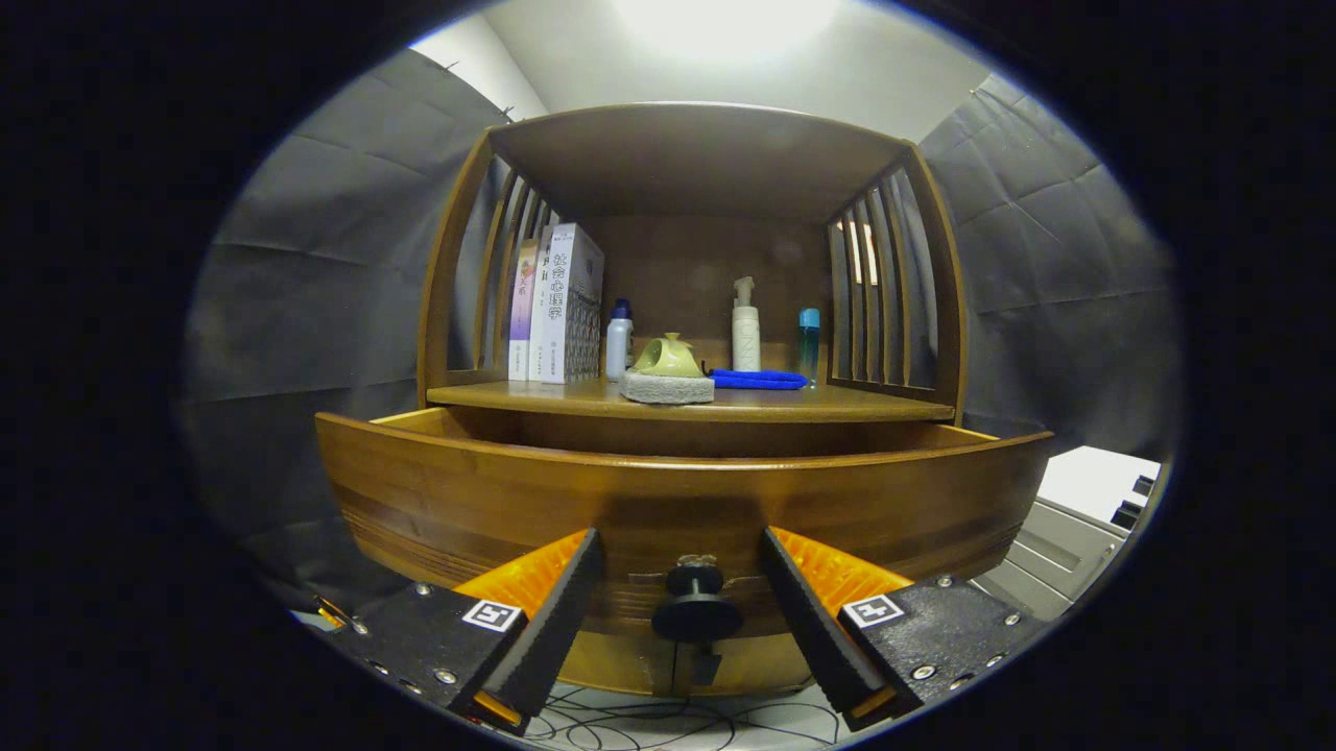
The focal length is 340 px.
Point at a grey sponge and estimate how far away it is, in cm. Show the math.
Pixel: (655, 389)
Edges: (620, 385), (713, 394)
Apparent size = sqrt((713 - 620)^2 + (394 - 385)^2) = 93 px
Real size ≈ 7.6 cm
Distance from the camera = focal length * real size / apparent size = 340 * 7.6 / 93 = 27.8 cm
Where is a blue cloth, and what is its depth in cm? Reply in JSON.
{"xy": [767, 379], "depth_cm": 44.6}
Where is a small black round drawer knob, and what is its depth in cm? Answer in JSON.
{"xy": [697, 616], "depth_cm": 10.5}
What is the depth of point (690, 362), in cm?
28.1
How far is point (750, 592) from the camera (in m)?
0.14
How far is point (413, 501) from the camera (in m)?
0.15
